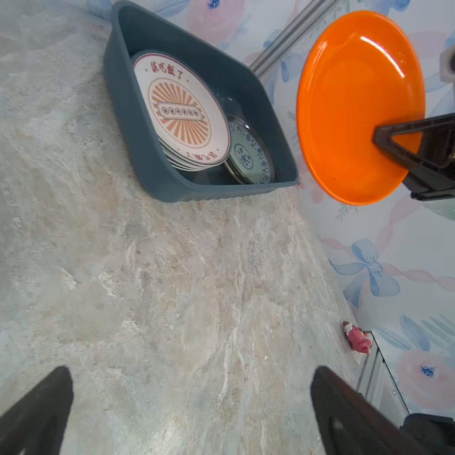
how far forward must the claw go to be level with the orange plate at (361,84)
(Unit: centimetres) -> 21.2 cm
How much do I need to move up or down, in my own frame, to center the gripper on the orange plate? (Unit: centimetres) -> 9.6 cm up
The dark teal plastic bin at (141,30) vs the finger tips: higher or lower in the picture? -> higher
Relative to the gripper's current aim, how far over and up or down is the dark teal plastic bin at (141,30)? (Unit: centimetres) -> 7.4 cm to the left / 16.0 cm up
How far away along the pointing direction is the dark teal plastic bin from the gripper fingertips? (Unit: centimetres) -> 36.4 cm
